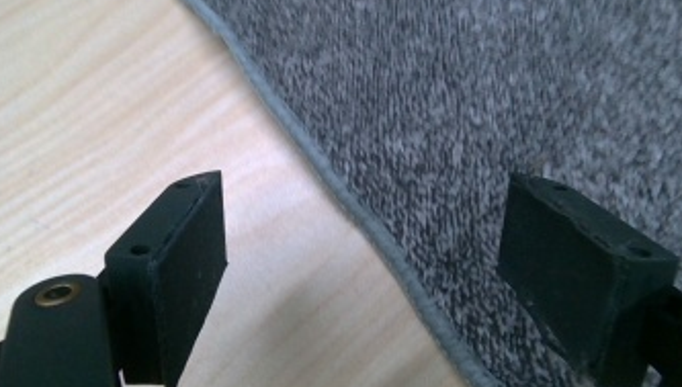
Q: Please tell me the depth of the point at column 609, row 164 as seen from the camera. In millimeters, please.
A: Somewhere near 132 mm.
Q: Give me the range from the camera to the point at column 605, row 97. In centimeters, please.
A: 14.1 cm.
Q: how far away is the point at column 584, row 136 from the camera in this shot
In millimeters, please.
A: 137 mm or so.
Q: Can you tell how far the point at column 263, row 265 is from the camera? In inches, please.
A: The depth is 5.1 in.
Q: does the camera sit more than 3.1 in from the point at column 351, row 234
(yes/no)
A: yes
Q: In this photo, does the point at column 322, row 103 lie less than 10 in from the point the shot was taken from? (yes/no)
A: yes
